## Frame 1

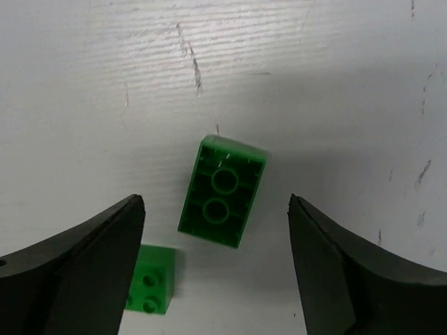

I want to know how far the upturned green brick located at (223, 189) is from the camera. 16.7 centimeters
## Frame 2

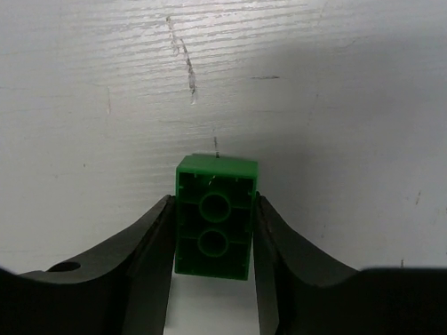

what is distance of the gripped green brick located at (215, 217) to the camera 13.5 centimeters
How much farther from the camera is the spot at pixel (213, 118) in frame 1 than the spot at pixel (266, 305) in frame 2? 8.6 centimeters
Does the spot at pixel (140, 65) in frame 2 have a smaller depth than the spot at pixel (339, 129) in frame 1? Yes
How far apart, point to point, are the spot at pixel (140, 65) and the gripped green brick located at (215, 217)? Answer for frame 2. 7.2 centimeters
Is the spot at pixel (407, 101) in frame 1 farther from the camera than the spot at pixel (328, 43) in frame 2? Yes
